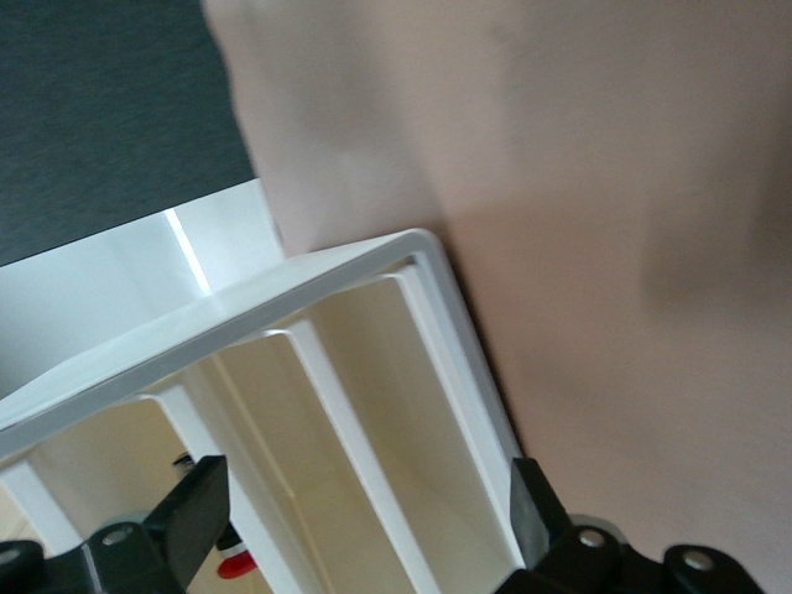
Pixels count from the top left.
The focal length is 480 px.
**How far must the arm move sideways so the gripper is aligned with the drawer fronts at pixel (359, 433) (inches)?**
left 0.4 inches

